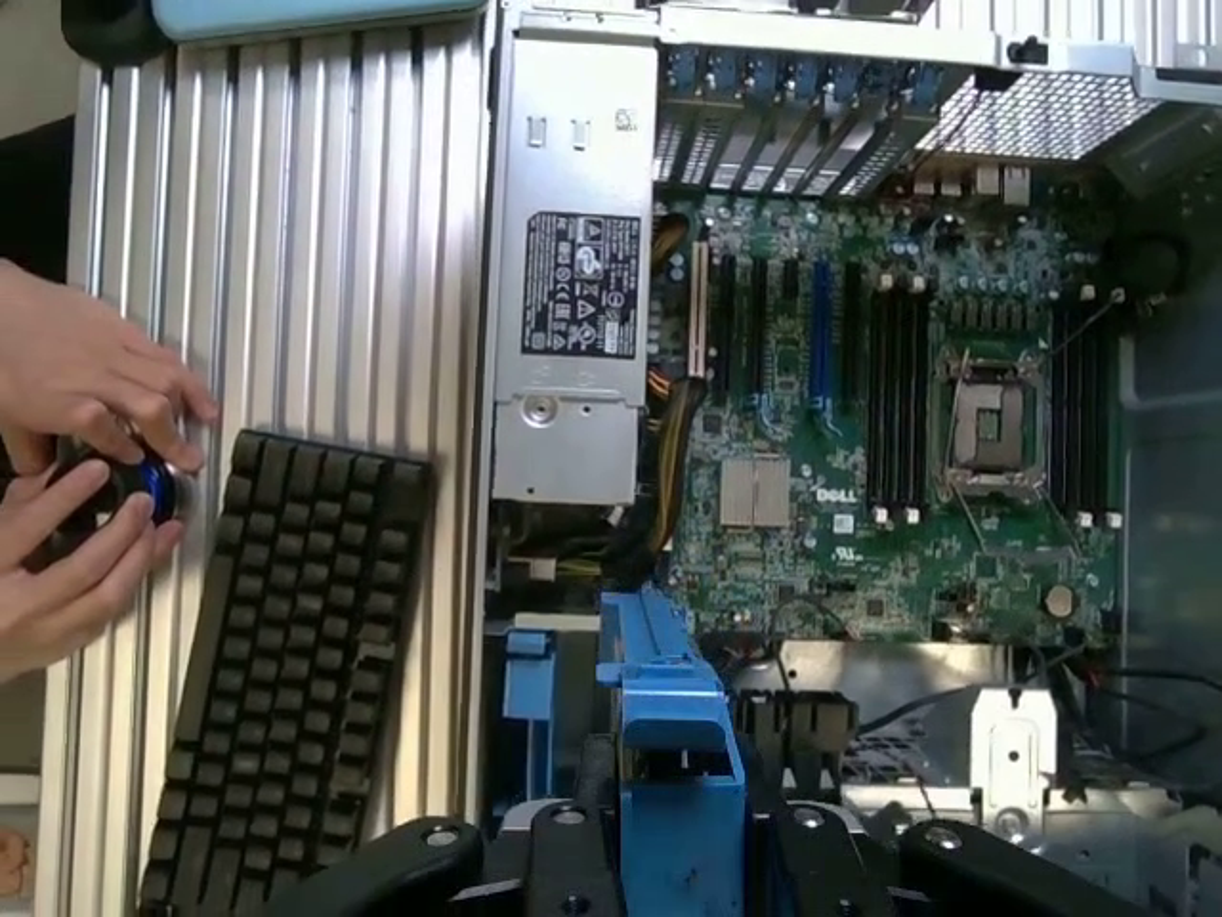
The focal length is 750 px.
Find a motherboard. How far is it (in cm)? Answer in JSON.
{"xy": [905, 430], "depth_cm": 48.6}
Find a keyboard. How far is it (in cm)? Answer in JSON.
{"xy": [302, 625], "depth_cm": 44.7}
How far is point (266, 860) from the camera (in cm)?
44.1
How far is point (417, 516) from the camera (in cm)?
45.8
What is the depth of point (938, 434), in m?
0.487
